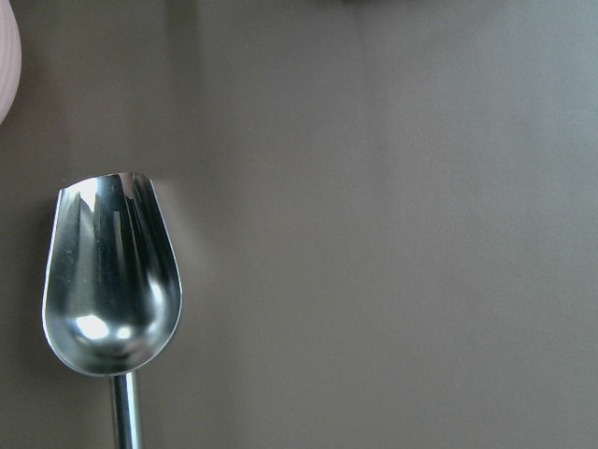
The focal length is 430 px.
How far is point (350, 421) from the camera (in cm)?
33.9
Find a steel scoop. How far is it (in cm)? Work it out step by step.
Pixel: (110, 291)
Opposite edges: (42, 301), (179, 317)
Size in the image = sqrt((179 - 42)^2 + (317 - 301)^2) = 138 px
Actual size ≈ 9.8 cm
Distance from the camera = focal length * actual size / size in the image = 430 * 9.8 / 138 = 30.5 cm
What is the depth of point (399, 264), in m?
0.34
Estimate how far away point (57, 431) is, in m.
0.34
